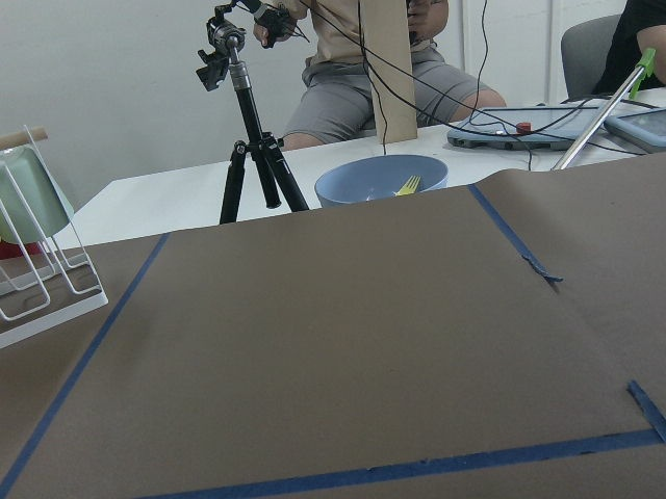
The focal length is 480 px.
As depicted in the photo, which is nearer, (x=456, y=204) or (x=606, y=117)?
(x=456, y=204)

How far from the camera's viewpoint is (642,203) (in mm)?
497

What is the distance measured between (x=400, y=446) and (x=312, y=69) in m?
1.432

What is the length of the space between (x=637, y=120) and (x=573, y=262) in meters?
0.710

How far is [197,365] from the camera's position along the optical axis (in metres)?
0.385

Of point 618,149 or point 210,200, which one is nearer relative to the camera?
point 618,149

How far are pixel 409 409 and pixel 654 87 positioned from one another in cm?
131.2

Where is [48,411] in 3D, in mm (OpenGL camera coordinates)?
(-216, -120, -365)

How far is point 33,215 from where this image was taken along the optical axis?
469 millimetres

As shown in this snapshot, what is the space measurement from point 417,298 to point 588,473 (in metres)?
0.189

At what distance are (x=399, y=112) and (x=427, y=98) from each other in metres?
0.279

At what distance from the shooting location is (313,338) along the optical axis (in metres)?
0.390

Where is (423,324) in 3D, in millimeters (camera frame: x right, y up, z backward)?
(71, -58, -383)

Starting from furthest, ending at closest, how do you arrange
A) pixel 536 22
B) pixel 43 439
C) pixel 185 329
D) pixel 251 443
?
pixel 536 22
pixel 185 329
pixel 43 439
pixel 251 443

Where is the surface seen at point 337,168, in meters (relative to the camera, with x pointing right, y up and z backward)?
(0.007, 0.133, -0.771)

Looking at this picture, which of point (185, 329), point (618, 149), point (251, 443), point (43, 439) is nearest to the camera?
point (251, 443)

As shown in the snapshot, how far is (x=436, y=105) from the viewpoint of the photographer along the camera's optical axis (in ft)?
4.392

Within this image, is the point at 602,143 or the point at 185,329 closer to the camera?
the point at 185,329

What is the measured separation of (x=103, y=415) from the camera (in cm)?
35.0

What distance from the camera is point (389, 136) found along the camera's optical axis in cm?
116.3

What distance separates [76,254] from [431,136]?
833 millimetres

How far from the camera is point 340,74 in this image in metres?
1.479

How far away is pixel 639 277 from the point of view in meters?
0.391
